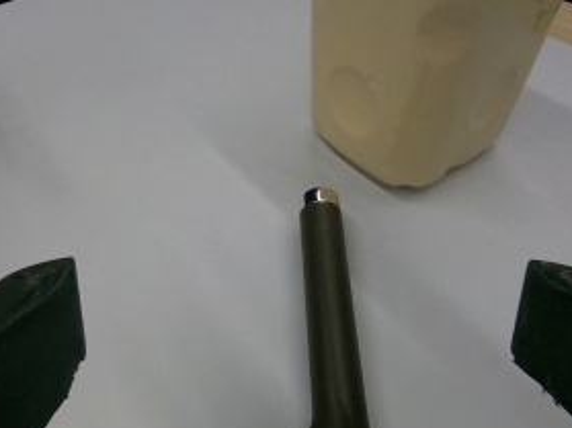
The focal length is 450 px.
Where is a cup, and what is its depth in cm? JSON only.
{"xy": [425, 82], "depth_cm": 16.8}
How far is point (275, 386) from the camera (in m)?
0.168
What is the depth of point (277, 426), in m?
0.159
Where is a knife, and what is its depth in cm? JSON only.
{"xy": [327, 308], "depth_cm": 16.9}
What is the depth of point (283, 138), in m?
0.257
